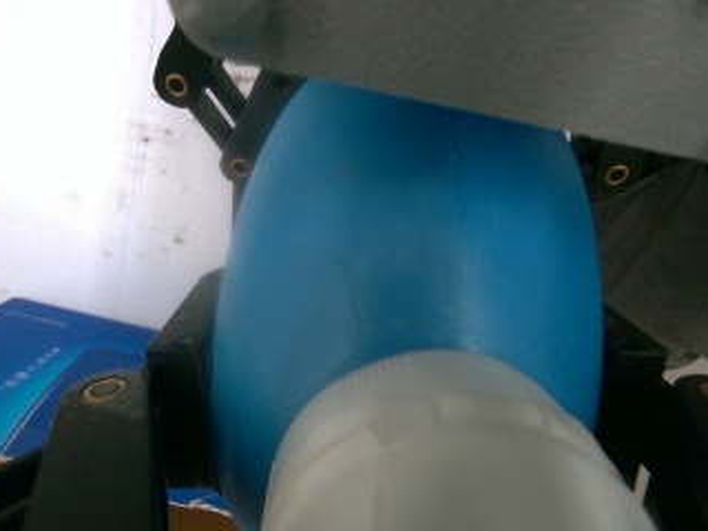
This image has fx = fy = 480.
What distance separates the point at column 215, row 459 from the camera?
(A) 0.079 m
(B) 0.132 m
A
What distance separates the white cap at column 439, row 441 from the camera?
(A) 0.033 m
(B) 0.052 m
B
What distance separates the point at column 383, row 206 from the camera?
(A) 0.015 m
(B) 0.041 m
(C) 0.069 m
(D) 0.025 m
C
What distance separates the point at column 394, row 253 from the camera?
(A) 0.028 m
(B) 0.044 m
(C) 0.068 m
C
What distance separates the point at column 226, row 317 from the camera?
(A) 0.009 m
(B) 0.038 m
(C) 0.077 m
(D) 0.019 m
C
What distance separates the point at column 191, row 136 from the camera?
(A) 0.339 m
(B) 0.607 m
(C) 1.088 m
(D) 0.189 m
A
